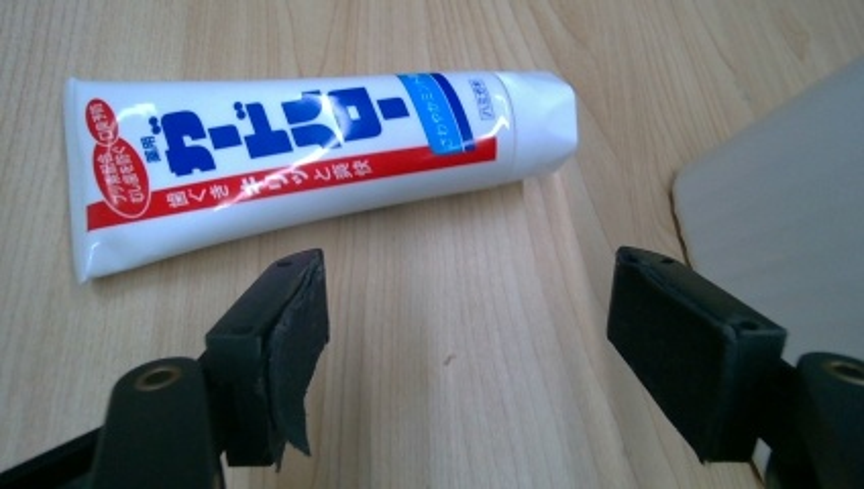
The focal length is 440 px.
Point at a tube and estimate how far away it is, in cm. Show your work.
Pixel: (306, 153)
Edge pixels: (67, 180), (576, 148)
Size in the image = √((576 - 67)² + (180 - 148)²) = 510 px
Actual size ≈ 15.2 cm
Depth = focal length · actual size / size in the image = 440 · 15.2 / 510 = 13.1 cm
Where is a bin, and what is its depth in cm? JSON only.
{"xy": [783, 235], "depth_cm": 14.5}
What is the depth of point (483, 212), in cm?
16.8
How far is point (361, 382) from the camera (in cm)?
13.6
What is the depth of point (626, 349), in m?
0.091
